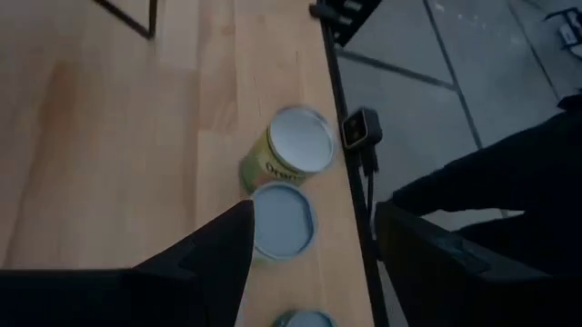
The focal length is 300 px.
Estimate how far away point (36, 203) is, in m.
0.241
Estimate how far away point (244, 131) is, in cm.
35.7
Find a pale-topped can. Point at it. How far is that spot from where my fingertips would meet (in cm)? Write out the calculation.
Where the fingertips would meet: pixel (320, 218), depth ≈ 11.0 cm
Pale-topped can: pixel (282, 220), depth ≈ 25.0 cm
Forward = object depth − fingertip depth = 25.0 − 11.0 = 14.0 cm
Right of the fingertips ≈ -1.9 cm
Down from the fingertips ≈ 2.7 cm
Distance = √(forward² + right² + down²) = √(14.0² + (-1.9)² + 2.7²) = 14.4 cm
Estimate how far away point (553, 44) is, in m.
3.636
